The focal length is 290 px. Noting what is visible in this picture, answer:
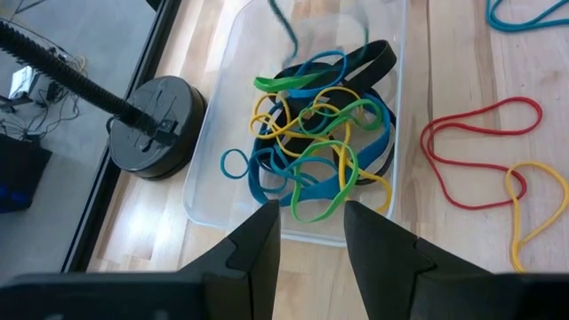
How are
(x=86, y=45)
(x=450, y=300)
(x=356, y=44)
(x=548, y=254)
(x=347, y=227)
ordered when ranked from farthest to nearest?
(x=86, y=45)
(x=356, y=44)
(x=548, y=254)
(x=347, y=227)
(x=450, y=300)

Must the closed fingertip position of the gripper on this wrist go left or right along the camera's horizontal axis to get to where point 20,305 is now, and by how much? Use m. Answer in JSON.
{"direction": "left", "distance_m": 0.043}

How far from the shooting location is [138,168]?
1.009 feet

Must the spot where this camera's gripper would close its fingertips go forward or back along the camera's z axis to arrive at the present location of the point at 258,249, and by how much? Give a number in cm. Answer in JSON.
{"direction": "back", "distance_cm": 4.2}

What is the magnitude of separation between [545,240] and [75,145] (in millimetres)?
2575

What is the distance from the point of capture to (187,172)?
0.32 m

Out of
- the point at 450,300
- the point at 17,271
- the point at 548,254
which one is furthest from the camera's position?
the point at 17,271

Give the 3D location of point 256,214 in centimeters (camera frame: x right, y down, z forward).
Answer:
(-1.0, 1.6, 9.1)

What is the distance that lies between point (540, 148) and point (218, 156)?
269 mm

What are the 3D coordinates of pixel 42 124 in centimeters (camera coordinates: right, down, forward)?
(-206.6, -32.8, 240.4)

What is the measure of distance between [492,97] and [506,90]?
10mm

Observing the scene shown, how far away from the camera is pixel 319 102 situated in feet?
0.77

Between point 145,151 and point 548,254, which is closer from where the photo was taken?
point 548,254

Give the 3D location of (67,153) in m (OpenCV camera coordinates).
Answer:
(-1.616, -0.070, 2.094)

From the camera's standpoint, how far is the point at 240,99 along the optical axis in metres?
0.33

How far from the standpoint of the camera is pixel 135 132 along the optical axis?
330 mm

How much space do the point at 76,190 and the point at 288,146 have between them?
85.31 inches

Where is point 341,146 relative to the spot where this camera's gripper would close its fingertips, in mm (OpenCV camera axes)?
(30, -31, 102)

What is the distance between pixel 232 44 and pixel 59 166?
7.654 feet

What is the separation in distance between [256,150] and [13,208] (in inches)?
101.71

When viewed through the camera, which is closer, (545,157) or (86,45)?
(545,157)

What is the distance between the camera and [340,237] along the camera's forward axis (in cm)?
22.3

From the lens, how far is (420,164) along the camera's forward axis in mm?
218

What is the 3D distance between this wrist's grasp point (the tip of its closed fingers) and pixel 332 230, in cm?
12.6

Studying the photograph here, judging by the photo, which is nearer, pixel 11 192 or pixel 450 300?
pixel 450 300

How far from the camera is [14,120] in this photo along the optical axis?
2452 mm

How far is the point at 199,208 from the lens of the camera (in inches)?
11.53
